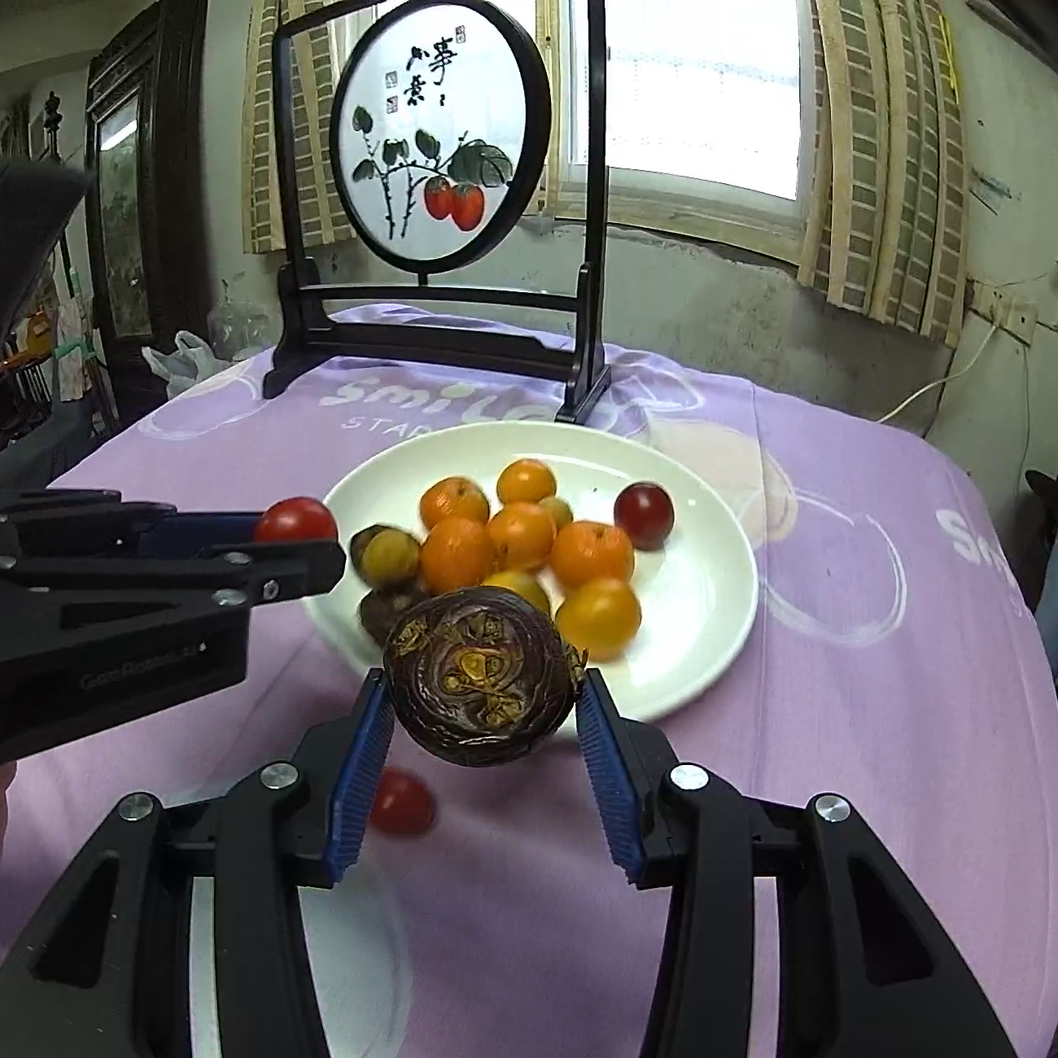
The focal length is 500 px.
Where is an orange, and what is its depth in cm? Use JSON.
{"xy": [589, 548], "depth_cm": 25.2}
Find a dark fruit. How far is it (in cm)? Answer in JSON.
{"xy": [644, 509], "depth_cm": 28.6}
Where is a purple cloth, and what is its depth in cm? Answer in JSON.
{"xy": [892, 681], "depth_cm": 21.1}
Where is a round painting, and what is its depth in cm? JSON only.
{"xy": [472, 141], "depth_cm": 30.7}
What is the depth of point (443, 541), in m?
0.250
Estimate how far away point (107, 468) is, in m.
0.397
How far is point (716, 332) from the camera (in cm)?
88.6
